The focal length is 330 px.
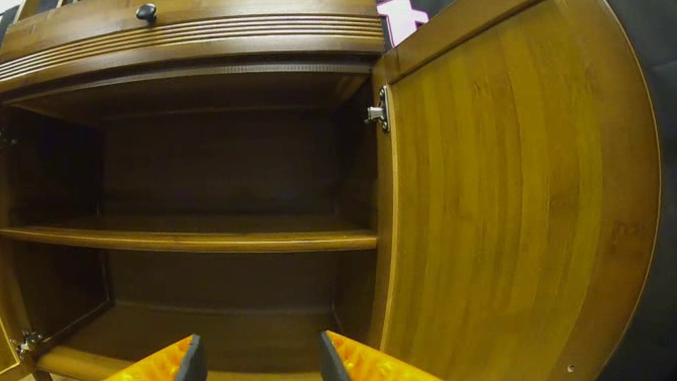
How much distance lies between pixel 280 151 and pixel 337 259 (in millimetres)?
294

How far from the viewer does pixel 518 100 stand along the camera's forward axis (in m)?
0.159

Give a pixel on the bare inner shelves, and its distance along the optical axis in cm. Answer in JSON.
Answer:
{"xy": [191, 240], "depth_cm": 32.7}

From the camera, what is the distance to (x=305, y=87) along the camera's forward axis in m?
0.422

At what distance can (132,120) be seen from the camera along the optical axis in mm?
606

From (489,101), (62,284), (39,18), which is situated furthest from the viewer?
(62,284)

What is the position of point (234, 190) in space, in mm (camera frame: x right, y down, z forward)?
(-215, 0, 650)

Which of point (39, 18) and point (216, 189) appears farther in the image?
point (216, 189)

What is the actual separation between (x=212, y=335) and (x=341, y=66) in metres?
0.585

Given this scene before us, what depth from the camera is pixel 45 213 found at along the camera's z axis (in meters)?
0.382

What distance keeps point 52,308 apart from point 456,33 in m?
0.717

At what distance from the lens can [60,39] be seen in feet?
0.846

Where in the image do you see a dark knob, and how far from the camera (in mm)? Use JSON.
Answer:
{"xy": [146, 12], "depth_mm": 267}

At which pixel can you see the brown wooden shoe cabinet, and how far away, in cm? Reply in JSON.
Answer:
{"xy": [191, 22], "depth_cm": 29.6}

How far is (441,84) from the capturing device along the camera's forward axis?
0.776 feet

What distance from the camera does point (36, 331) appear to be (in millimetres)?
309

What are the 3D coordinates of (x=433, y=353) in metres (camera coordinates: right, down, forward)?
(0.092, 0.153, 0.237)

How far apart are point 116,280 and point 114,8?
0.691 m

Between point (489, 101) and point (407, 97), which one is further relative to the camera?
point (407, 97)

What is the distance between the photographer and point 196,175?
2.086 ft
